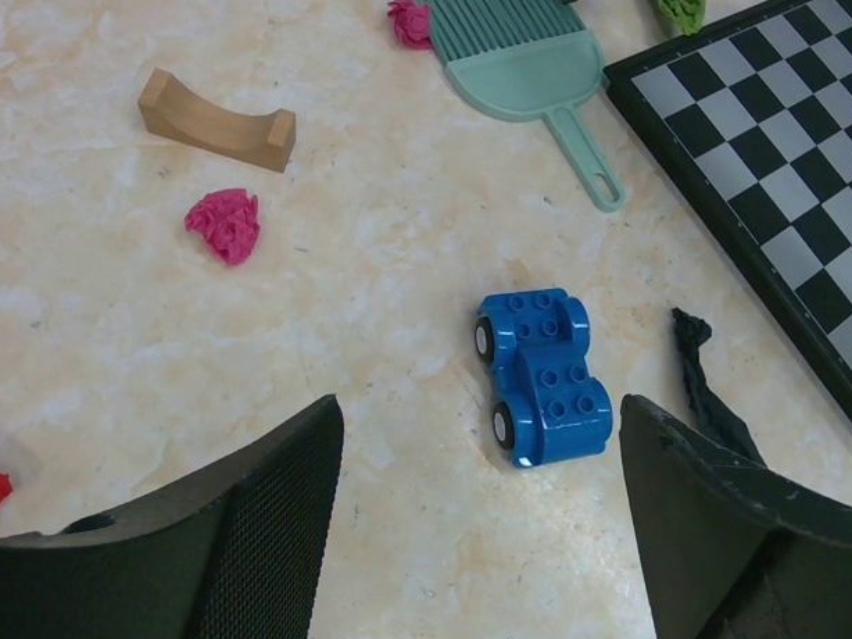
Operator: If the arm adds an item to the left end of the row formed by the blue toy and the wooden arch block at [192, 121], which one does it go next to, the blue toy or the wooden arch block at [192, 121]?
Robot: the wooden arch block
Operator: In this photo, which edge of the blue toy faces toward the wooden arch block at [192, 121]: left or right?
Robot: left
